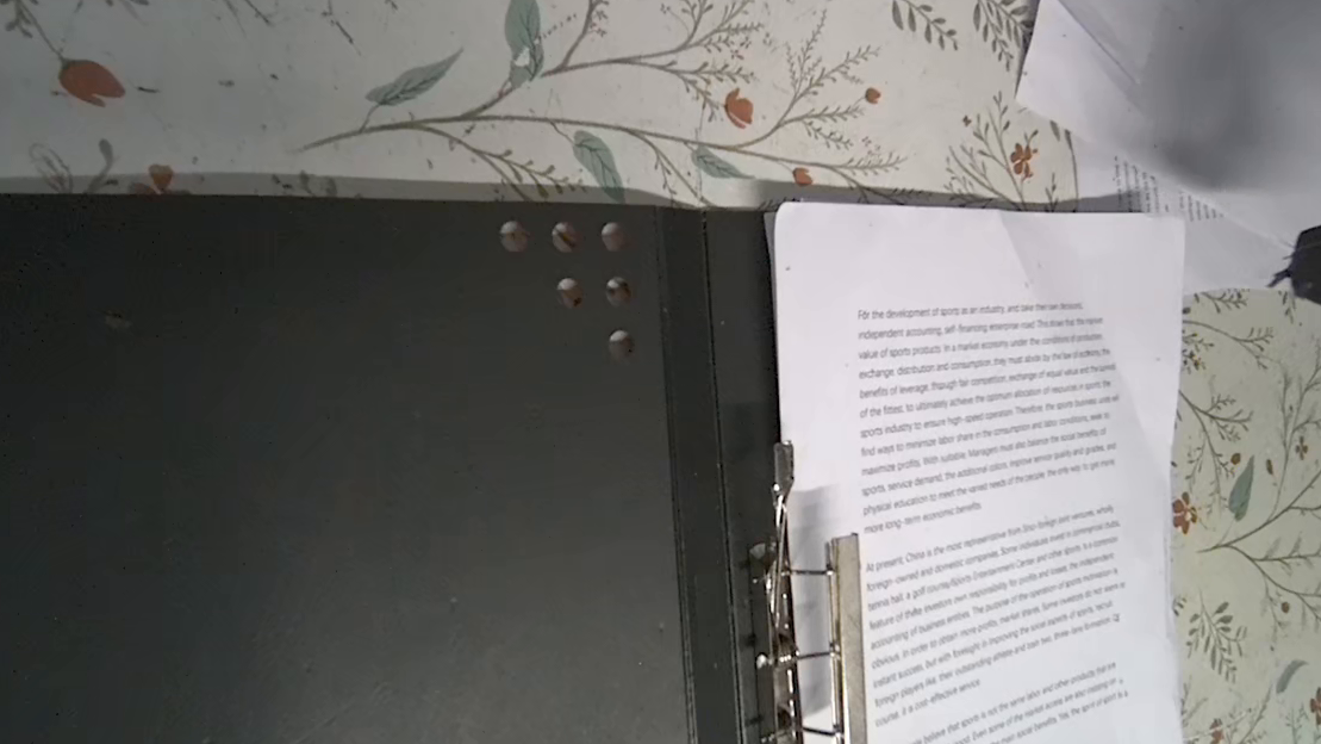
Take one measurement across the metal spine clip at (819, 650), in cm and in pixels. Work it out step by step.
True size ≈ 3.3 cm
Endpoints: (758, 653), (861, 649)
Size in the image = √((861 - 758)² + (653 - 649)²) = 103 px
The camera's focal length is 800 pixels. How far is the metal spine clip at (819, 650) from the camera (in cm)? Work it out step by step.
Distance from the camera = focal length × true size / size in the image = 800 × 3.3 / 103 = 25.6 cm
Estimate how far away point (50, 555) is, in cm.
17.6
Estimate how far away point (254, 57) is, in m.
0.20
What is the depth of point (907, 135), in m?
0.30
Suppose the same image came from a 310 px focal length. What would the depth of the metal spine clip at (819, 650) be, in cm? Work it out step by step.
Distance from the camera = focal length × true size / size in the image = 310 × 3.3 / 103 = 9.9 cm
